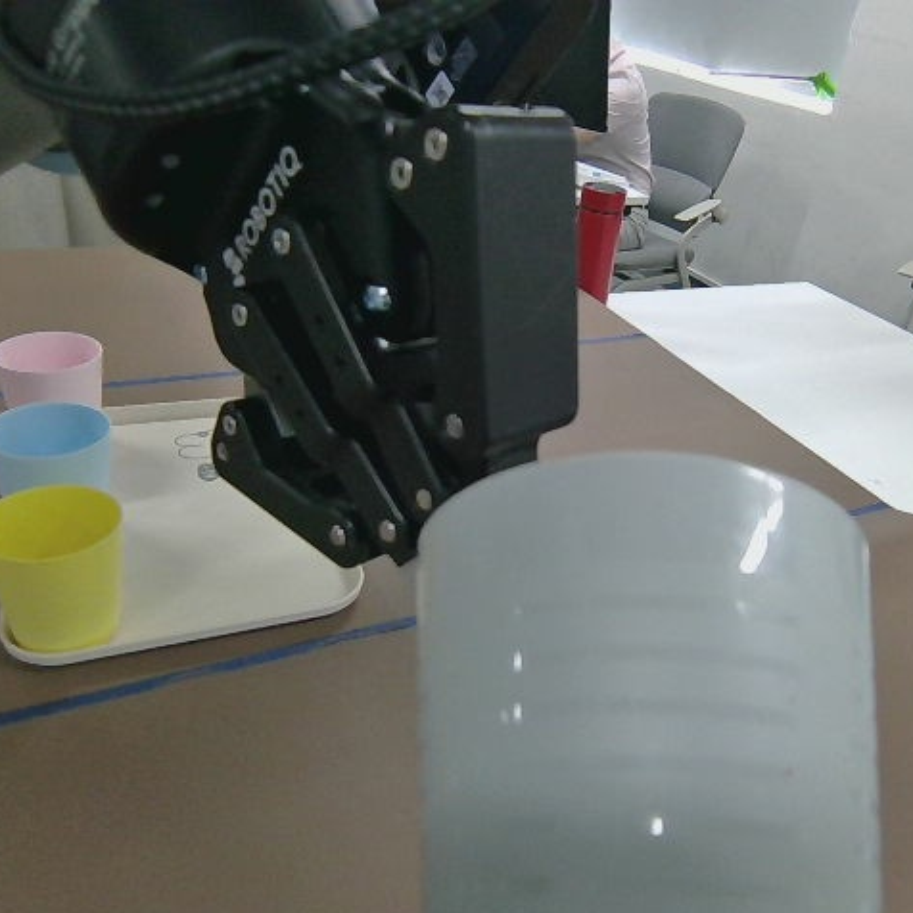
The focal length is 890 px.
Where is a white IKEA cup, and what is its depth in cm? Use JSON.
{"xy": [647, 699], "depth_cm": 12.1}
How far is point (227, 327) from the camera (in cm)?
21.8
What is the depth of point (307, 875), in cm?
43.4
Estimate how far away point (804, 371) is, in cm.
136.7
